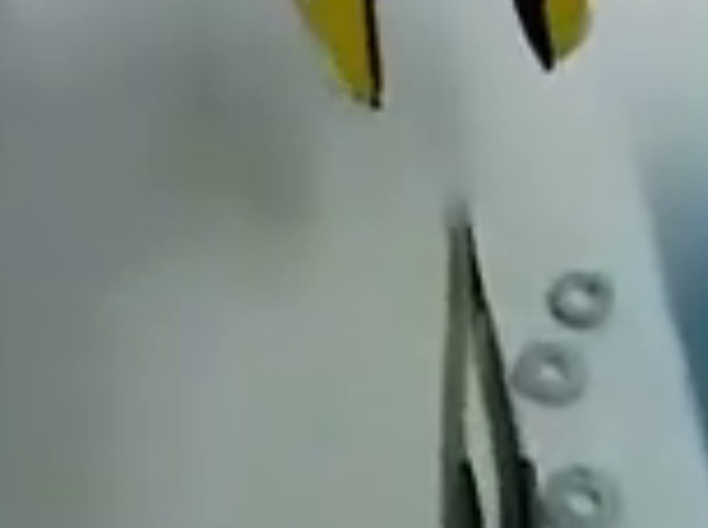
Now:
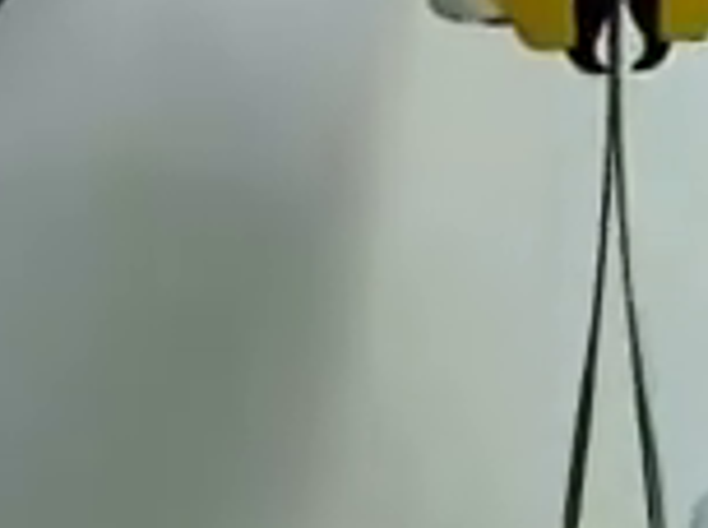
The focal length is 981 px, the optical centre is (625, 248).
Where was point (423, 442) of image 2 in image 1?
[313, 327]
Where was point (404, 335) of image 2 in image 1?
[295, 254]
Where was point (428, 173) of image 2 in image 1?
[308, 141]
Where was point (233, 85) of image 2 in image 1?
[151, 84]
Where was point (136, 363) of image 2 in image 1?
[90, 289]
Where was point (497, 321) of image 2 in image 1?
[365, 241]
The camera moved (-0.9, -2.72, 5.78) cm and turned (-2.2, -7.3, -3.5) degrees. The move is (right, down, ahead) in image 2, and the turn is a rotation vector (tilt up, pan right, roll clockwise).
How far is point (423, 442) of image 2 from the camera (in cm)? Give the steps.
Same point in image 1: (313, 327)
Lens distortion: too large to triangulate
Depth by eye ≈ 16.2 cm
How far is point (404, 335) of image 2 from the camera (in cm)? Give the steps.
Same point in image 1: (295, 254)
Lens distortion: too large to triangulate
Depth by eye ≈ 17.6 cm
